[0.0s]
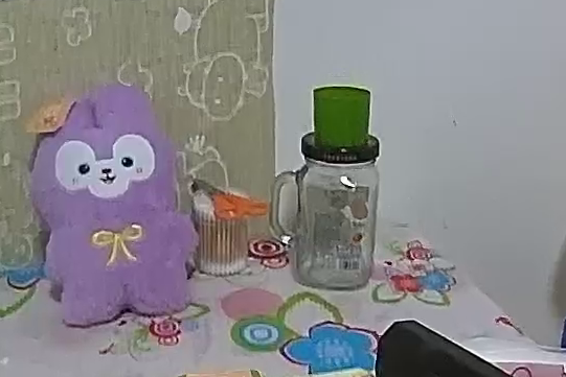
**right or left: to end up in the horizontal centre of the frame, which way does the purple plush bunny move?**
right

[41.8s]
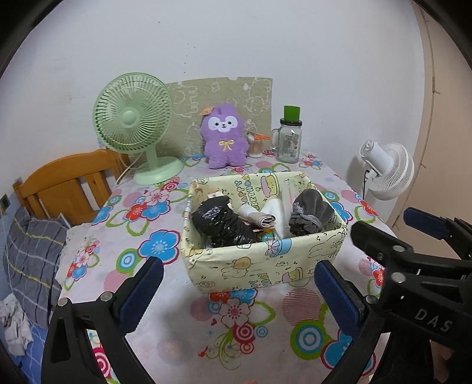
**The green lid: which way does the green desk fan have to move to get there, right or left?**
right

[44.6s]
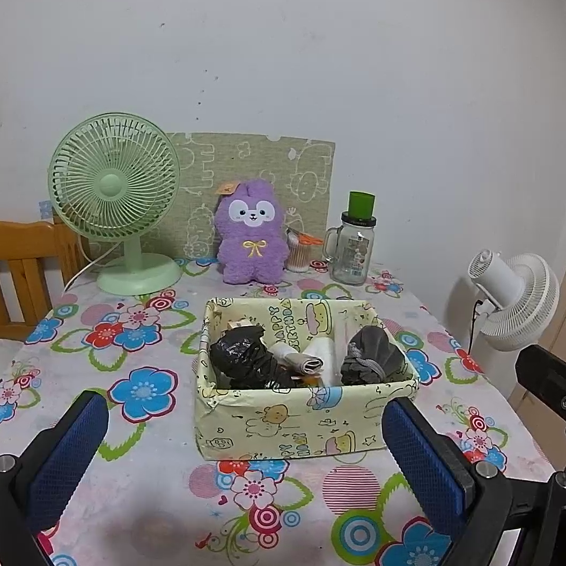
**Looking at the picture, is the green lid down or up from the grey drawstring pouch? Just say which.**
up

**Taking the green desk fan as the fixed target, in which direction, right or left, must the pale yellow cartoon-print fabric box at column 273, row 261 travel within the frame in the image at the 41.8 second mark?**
left

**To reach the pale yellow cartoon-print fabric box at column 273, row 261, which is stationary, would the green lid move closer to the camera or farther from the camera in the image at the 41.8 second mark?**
closer

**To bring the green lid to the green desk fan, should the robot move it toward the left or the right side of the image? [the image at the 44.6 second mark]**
left

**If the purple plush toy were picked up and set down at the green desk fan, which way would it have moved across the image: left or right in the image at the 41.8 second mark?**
left

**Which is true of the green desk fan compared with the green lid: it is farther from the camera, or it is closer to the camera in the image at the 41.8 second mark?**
closer

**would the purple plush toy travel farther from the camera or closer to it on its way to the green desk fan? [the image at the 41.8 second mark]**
closer

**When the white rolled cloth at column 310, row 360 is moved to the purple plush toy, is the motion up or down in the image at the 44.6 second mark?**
up

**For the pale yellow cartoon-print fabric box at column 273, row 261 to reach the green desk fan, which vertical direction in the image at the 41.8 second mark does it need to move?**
up

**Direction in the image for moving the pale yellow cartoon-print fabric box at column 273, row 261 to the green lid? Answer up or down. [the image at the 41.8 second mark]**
up

